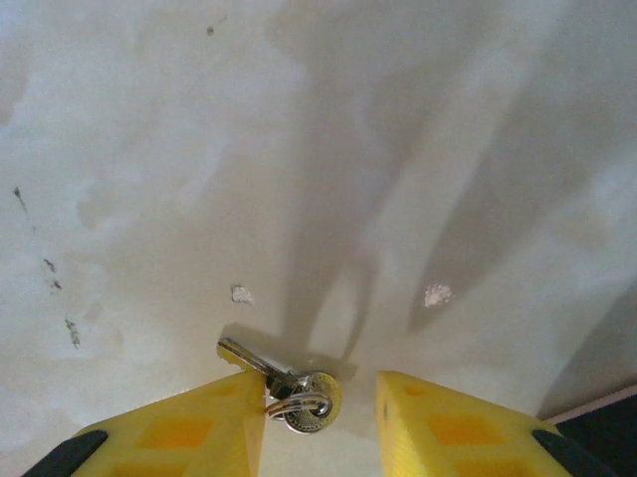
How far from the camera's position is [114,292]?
0.089 m

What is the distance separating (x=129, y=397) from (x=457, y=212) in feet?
0.297

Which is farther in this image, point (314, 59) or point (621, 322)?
point (621, 322)

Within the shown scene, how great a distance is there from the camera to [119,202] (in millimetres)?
83

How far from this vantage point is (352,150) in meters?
0.083

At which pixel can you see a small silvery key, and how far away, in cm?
(300, 393), 9.4 cm

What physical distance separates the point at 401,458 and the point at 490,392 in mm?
44

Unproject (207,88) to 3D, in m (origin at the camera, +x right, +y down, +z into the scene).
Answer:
(-0.022, -0.031, 0.078)

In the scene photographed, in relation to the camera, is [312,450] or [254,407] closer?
[254,407]

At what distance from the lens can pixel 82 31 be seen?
0.074 meters

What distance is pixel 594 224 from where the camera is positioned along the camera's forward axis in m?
0.091

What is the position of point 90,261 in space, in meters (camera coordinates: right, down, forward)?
(-0.051, 0.004, 0.086)

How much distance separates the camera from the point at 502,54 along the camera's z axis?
0.261ft

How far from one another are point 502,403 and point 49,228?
0.388 feet

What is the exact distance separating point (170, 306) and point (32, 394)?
0.042 m

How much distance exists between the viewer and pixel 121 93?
0.077 meters

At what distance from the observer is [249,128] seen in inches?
3.17
